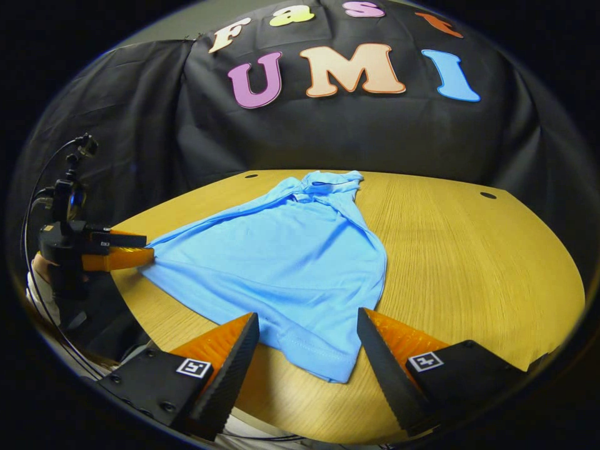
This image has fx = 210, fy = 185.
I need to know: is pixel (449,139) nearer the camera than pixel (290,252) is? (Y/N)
N
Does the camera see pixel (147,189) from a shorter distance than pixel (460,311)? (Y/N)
N
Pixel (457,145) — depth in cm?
~47.6 centimeters
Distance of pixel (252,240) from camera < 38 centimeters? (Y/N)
Y
